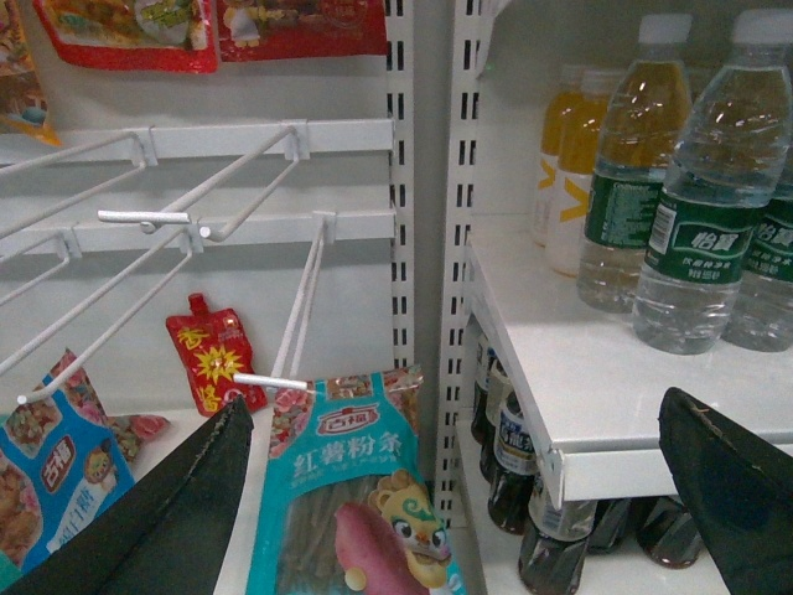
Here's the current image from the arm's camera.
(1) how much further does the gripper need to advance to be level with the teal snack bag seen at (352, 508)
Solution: Approx. 9.6 inches
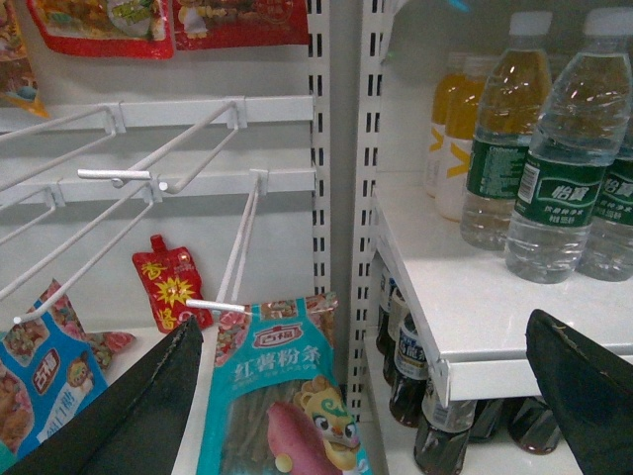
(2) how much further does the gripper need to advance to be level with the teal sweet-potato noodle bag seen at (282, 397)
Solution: Approx. 10.1 inches
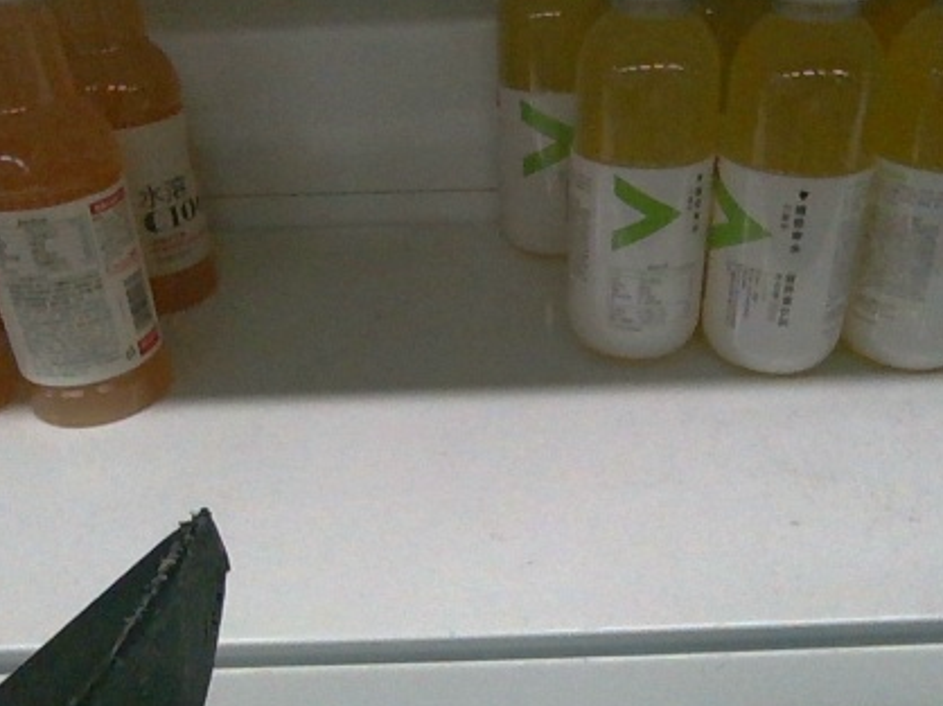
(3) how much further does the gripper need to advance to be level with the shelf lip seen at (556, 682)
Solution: Approx. 5.2 inches
